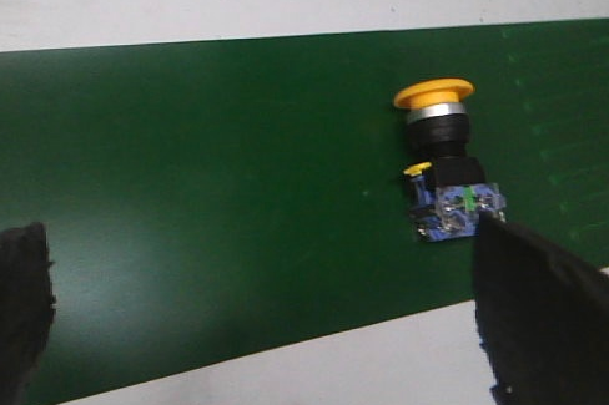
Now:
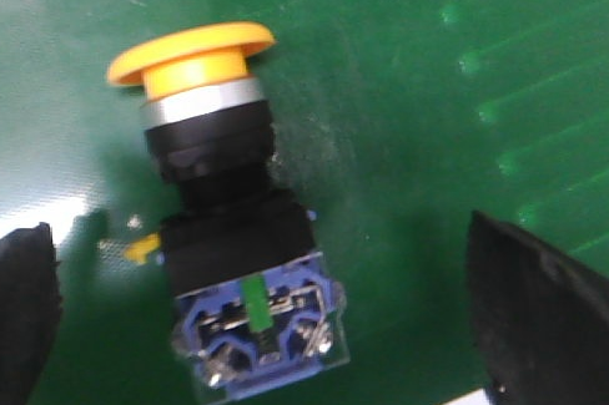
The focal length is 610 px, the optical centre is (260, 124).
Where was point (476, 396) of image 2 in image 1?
[449, 307]
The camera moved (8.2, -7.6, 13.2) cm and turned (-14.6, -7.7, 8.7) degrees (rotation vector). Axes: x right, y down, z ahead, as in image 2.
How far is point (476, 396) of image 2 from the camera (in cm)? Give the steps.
In image 1: (449, 307)
Lens distortion: small
With the camera's turn undone = (449, 307) rotated by (14.6, 7.7, -8.7) degrees = (549, 115)
Shift in y = 115 - 396 = -281 px
Pixels from centre = 115 - 124 = -9 px
Depth = (focal length × move down - pixels from centre × move ahead) / shift = (610 × (-7.6) - (-9) × 13.2) / (-281) = (-4636 - (-118.8)) / (-281) = -4517.2 / (-281) = 16.1 cm
